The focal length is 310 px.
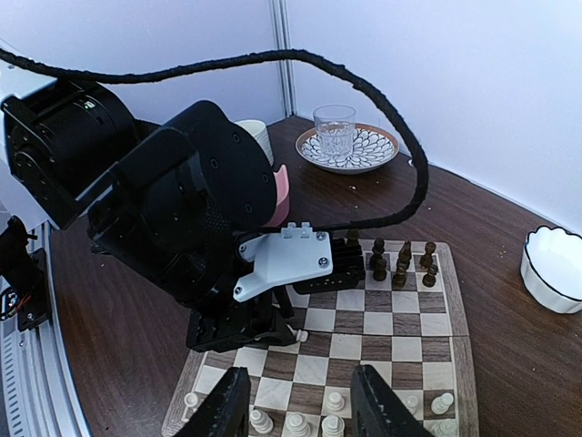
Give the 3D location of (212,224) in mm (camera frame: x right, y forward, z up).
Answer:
(-38, 137, -4)

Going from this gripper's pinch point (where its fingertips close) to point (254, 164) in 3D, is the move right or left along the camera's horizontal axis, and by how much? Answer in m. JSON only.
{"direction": "left", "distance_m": 0.023}

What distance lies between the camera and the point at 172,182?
13.6cm

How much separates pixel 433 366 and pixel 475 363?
0.064 meters

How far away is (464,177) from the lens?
0.553 metres

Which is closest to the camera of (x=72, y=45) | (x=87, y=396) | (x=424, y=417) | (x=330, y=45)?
(x=424, y=417)

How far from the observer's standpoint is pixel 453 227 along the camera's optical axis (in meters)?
0.435

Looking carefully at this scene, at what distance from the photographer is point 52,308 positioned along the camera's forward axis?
0.365m

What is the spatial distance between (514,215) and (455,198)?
11.4 cm

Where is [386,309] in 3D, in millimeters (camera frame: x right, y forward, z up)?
(97, 312, -101)

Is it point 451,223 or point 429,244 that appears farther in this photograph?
point 451,223

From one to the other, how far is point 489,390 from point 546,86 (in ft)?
1.490

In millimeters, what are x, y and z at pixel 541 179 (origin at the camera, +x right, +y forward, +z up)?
(438, 426, 64)

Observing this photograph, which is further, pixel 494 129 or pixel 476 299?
pixel 494 129

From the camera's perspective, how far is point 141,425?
24.2 cm

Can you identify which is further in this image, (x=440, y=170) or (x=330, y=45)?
(x=330, y=45)

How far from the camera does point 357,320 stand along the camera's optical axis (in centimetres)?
30.6

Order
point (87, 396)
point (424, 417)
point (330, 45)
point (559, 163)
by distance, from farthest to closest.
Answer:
point (330, 45) → point (559, 163) → point (87, 396) → point (424, 417)

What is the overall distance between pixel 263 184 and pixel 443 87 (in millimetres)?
510

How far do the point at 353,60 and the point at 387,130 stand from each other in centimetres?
18.1

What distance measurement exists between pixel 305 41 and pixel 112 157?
2.308ft

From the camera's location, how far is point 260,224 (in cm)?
15.0

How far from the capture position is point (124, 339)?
32.7 cm

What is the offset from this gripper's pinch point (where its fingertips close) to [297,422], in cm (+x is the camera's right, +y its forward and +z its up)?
(0.0, 13.6, -12.5)

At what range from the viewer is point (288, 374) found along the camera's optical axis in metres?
0.266

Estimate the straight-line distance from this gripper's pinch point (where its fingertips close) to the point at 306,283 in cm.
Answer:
12.0

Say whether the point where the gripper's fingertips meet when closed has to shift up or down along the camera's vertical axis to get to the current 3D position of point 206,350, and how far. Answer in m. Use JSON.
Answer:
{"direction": "down", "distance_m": 0.050}
